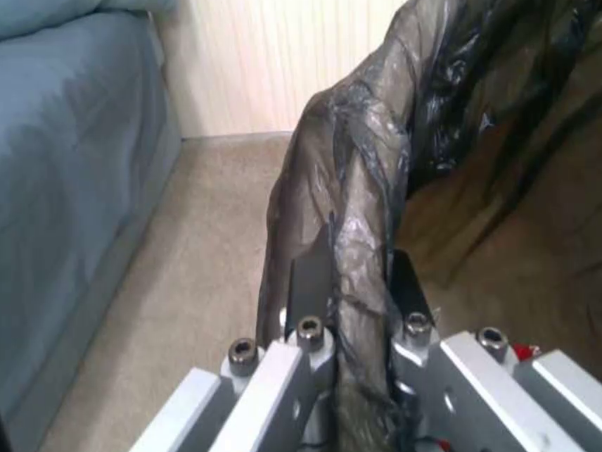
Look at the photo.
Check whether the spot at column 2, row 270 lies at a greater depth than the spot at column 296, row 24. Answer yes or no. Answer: No.
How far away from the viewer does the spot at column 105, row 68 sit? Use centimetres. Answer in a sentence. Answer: The image puts the spot at column 105, row 68 at a depth of 59 cm.
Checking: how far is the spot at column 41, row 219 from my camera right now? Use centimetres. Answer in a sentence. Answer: From where the picture was taken, the spot at column 41, row 219 is about 46 cm away.
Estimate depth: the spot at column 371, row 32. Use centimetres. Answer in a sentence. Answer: Measured from the camera, the spot at column 371, row 32 is 75 cm away.
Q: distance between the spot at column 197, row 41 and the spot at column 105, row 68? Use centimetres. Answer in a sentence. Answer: Taking depth into account, the spot at column 197, row 41 and the spot at column 105, row 68 are 24 cm apart.
